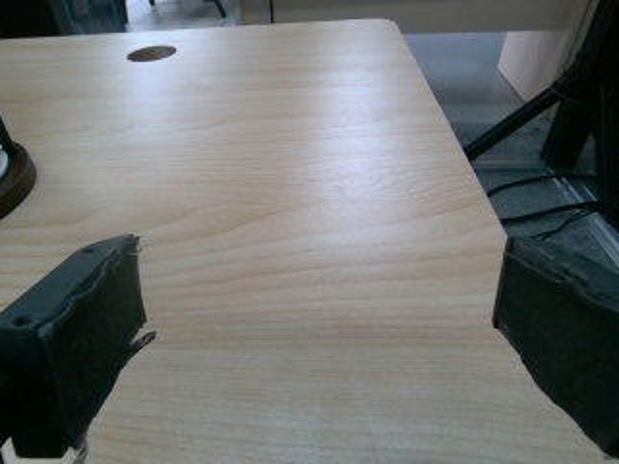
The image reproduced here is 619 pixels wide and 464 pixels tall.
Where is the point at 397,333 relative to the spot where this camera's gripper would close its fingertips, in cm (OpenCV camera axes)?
(3.0, 3.0, 4.1)

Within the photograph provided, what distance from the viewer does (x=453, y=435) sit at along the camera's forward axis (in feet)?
0.413

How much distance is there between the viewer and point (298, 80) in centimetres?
34.3

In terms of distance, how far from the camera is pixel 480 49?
2379mm

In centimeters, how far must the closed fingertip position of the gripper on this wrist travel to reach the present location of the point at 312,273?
6.5

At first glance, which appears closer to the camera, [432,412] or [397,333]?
[432,412]

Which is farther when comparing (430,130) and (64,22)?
(64,22)

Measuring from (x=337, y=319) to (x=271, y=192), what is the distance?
89 mm

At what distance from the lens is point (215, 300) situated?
166 mm

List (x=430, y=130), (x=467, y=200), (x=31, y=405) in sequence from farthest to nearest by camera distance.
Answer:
(x=430, y=130)
(x=467, y=200)
(x=31, y=405)

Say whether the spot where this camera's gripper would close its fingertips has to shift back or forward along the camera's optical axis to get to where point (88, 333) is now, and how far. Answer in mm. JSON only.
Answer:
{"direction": "back", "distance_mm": 44}

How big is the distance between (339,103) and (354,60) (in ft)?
0.299

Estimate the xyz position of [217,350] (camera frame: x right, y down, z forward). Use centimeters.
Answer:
(-3.3, 4.3, 14.8)

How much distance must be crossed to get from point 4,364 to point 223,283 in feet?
0.380

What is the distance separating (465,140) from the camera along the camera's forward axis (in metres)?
1.616

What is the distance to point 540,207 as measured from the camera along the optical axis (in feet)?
4.316

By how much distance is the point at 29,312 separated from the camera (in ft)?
0.199

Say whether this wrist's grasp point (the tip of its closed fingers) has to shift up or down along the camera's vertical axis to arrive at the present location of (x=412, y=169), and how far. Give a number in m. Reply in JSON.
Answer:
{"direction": "up", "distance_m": 0.041}

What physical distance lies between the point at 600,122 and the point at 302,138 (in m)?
1.297

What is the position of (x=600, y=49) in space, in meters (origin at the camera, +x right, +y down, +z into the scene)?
(0.790, -0.498, 1.188)

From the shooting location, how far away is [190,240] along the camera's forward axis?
0.194 meters

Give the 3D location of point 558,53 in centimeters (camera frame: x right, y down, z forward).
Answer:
(90.6, -65.4, 158.4)

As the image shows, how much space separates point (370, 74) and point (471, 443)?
11.60 inches

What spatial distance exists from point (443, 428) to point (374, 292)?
55 mm

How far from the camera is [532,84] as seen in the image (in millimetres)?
1794

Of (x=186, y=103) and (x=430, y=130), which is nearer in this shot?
(x=430, y=130)

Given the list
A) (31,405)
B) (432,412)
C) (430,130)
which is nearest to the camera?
(31,405)
